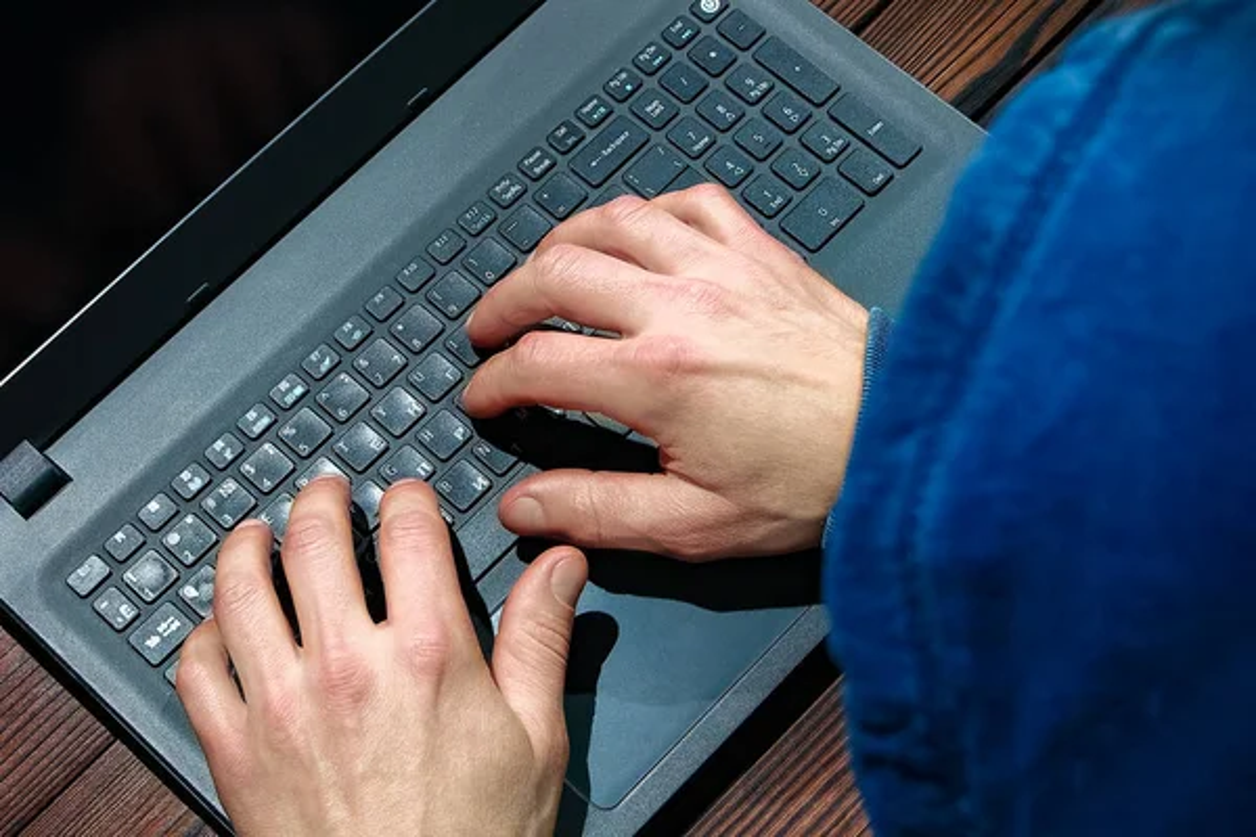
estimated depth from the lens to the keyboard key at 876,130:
806 mm.
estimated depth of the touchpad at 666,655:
737 mm.
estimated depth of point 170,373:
770 mm.
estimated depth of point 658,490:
735 mm.
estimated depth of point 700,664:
737 mm.
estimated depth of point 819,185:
799 mm.
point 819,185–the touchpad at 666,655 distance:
186 mm.
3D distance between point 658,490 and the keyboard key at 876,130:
170 mm.
